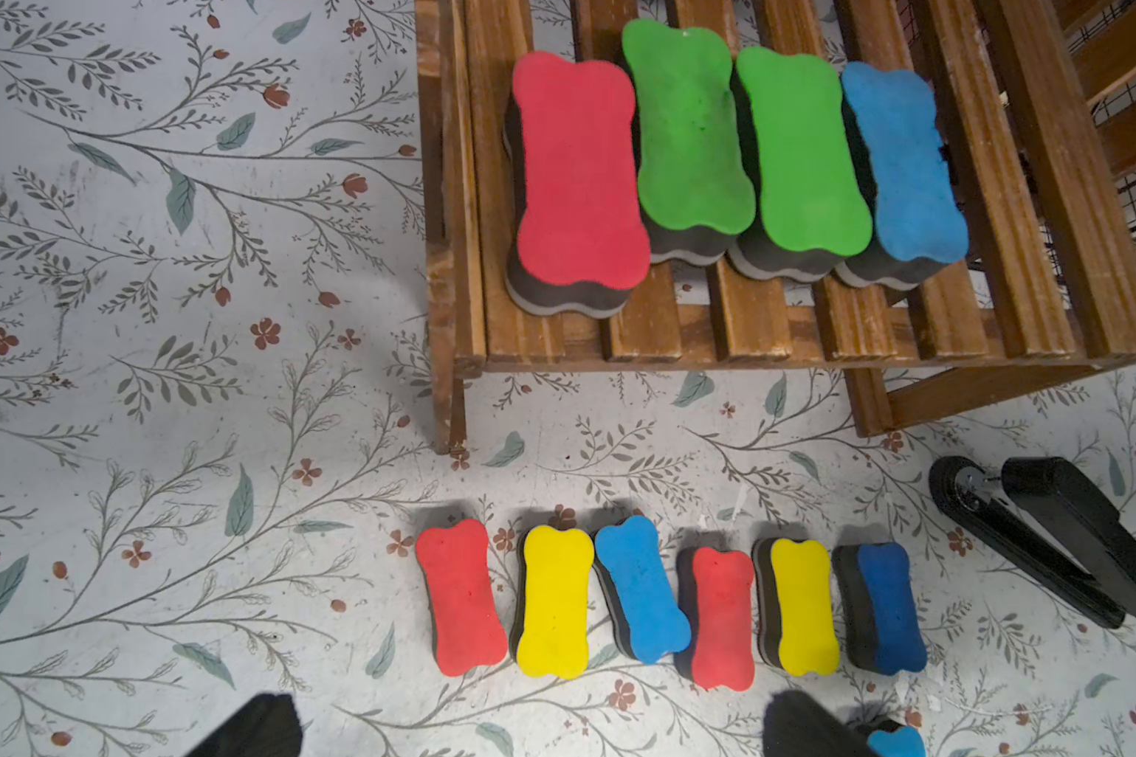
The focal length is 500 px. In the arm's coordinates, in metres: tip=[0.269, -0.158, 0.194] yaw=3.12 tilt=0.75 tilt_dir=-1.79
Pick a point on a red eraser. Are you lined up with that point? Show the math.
Red eraser: pixel (452, 552)
Going straight down, the gripper lands at: (464, 632)
Offset right in the picture ≈ -0.008 m
Offset up in the picture ≈ 0.037 m
Picture right, in the arm's axes = (cos(yaw), sin(yaw)) = (cos(3.12), sin(3.12)) = (-1.000, 0.022)
Picture up, in the arm's axes = (-sin(yaw), cos(yaw)) = (-0.022, -1.000)
Move = offset right * picture right + offset up * picture up = -0.008 * (-1.000, 0.022) + 0.037 * (-0.022, -1.000) = (0.007, -0.037) m
New position = tip + move = (0.269, -0.158) + (0.007, -0.037) = (0.276, -0.195) m
Distance to move = sqrt(0.007^2 + (-0.037)^2) = 0.038 m
Lined up (within 0.02 m)? 0.038 >= 0.02, so no
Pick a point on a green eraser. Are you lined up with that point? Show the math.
Green eraser: pixel (693, 183)
Going straight down, the gripper lands at: (464, 632)
Offset right in the picture ≈ 0.054 m
Offset up in the picture ≈ 0.131 m
Picture right, in the arm's axes = (cos(yaw), sin(yaw)) = (cos(3.12), sin(3.12)) = (-1.000, 0.022)
Picture up, in the arm's axes = (-sin(yaw), cos(yaw)) = (-0.022, -1.000)
Move = offset right * picture right + offset up * picture up = 0.054 * (-1.000, 0.022) + 0.131 * (-0.022, -1.000) = (-0.057, -0.130) m
New position = tip + move = (0.269, -0.158) + (-0.057, -0.130) = (0.212, -0.288) m
Distance to move = sqrt((-0.057)^2 + (-0.130)^2) = 0.142 m
Lined up (within 0.02 m)? 0.142 >= 0.02, so no
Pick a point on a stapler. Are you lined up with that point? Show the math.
Stapler: pixel (1066, 518)
Going straight down, the gripper lands at: (464, 632)
Offset right in the picture ≈ 0.349 m
Offset up in the picture ≈ 0.056 m
Picture right, in the arm's axes = (cos(yaw), sin(yaw)) = (cos(3.12), sin(3.12)) = (-1.000, 0.022)
Picture up, in the arm's axes = (-sin(yaw), cos(yaw)) = (-0.022, -1.000)
Move = offset right * picture right + offset up * picture up = 0.349 * (-1.000, 0.022) + 0.056 * (-0.022, -1.000) = (-0.350, -0.048) m
New position = tip + move = (0.269, -0.158) + (-0.350, -0.048) = (-0.081, -0.206) m
Distance to move = sqrt((-0.350)^2 + (-0.048)^2) = 0.353 m
Lined up (within 0.02 m)? 0.353 >= 0.02, so no
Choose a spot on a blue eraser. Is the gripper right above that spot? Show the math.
Blue eraser: pixel (649, 623)
Going straight down, the gripper lands at: (464, 632)
Offset right in the picture ≈ 0.099 m
Offset up in the picture ≈ 0.003 m
Picture right, in the arm's axes = (cos(yaw), sin(yaw)) = (cos(3.12), sin(3.12)) = (-1.000, 0.022)
Picture up, in the arm's axes = (-sin(yaw), cos(yaw)) = (-0.022, -1.000)
Move = offset right * picture right + offset up * picture up = 0.099 * (-1.000, 0.022) + 0.003 * (-0.022, -1.000) = (-0.099, -0.001) m
New position = tip + move = (0.269, -0.158) + (-0.099, -0.001) = (0.170, -0.159) m
Distance to move = sqrt((-0.099)^2 + (-0.001)^2) = 0.099 m
Lined up (within 0.02 m)? 0.099 >= 0.02, so no
